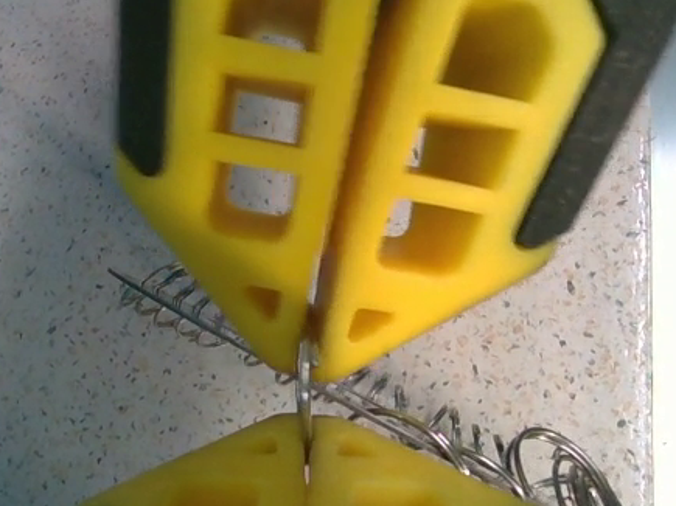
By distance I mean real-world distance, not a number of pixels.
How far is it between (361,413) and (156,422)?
8.8cm

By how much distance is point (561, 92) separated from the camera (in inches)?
2.59

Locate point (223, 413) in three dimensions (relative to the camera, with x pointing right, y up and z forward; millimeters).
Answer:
(-48, -67, 254)

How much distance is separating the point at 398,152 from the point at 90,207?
0.25 m

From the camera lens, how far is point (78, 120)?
0.977ft

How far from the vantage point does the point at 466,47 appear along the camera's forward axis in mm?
74

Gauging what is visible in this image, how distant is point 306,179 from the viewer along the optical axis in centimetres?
6.9

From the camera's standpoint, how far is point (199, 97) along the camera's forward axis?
65 mm

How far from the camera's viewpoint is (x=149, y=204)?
2.86 inches

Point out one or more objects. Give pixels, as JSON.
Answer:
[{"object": "keyring", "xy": [516, 464]}]

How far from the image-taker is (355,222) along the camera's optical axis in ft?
0.24

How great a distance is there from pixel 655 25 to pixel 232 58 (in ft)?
0.14

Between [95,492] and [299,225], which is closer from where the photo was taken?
[299,225]

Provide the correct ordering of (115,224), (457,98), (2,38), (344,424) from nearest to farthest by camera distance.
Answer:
(457,98), (344,424), (115,224), (2,38)

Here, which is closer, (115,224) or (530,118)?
(530,118)

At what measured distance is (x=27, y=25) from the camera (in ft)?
1.04

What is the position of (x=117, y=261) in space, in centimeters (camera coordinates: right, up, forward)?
(-10.3, -0.4, 27.6)
